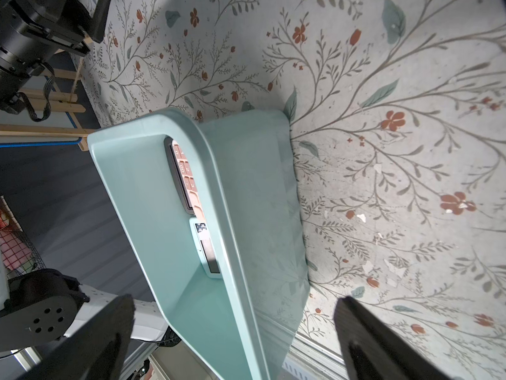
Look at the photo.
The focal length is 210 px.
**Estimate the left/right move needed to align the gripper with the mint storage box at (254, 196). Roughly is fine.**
13 mm right.

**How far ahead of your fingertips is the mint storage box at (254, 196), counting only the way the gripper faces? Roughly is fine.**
85 mm.

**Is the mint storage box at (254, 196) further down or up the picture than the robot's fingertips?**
Up.

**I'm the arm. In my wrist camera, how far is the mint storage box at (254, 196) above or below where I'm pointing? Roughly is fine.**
5 mm up.

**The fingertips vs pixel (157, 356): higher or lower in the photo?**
Higher.

